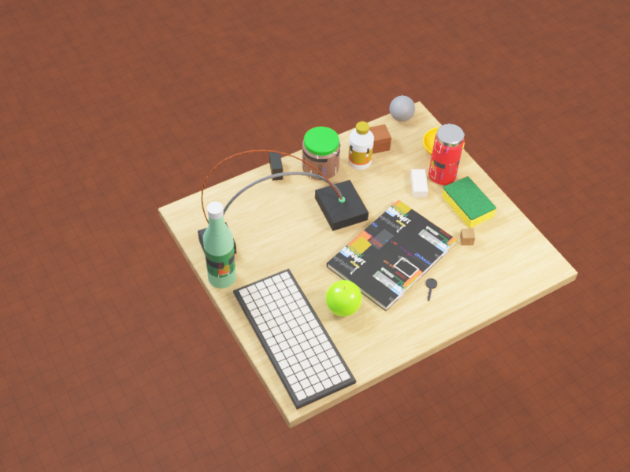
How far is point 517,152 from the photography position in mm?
3467

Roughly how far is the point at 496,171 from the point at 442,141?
1.463m

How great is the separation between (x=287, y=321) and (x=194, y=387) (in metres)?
1.066

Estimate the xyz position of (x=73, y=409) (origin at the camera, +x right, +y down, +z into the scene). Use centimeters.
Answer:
(-73.5, 52.9, 276.7)

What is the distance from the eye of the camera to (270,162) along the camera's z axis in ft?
6.866

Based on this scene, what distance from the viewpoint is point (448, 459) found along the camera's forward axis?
269.3cm

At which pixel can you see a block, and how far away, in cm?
(467,237), 197.7 cm

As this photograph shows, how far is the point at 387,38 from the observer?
3.855 m

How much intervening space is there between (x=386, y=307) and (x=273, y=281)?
0.242 meters

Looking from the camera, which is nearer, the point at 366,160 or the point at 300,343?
the point at 300,343

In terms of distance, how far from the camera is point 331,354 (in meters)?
1.801

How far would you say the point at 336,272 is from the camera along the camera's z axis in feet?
6.363

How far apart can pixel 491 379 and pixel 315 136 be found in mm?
1190

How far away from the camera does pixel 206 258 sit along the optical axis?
1851 millimetres

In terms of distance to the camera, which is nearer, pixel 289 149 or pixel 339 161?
pixel 339 161

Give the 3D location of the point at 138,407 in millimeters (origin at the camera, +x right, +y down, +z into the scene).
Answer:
(-540, 524, 2776)

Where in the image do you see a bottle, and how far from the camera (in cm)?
[361, 146], 206.6 cm

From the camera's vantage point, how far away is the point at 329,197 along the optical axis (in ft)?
6.666

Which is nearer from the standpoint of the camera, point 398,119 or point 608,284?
point 398,119
